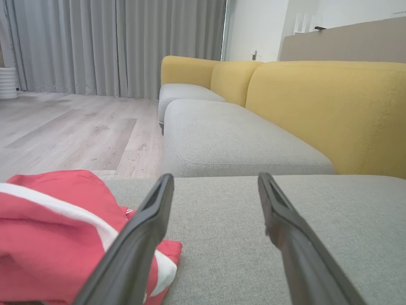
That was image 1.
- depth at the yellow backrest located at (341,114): 75cm
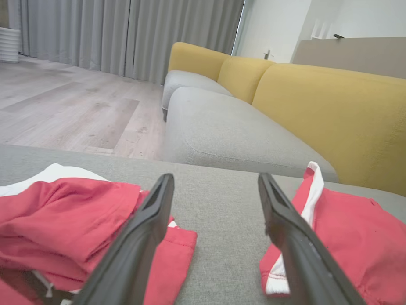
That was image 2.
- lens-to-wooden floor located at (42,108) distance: 147cm
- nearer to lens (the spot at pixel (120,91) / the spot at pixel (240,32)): the spot at pixel (120,91)
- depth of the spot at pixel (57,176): 28cm
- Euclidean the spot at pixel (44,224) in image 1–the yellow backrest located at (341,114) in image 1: 88cm
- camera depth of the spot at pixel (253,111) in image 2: 124cm
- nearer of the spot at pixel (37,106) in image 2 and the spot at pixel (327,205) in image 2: the spot at pixel (327,205) in image 2
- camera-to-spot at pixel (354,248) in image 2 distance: 21cm
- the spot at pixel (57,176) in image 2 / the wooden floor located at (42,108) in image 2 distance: 150cm
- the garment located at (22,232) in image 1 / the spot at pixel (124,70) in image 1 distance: 359cm
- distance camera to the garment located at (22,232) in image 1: 14cm
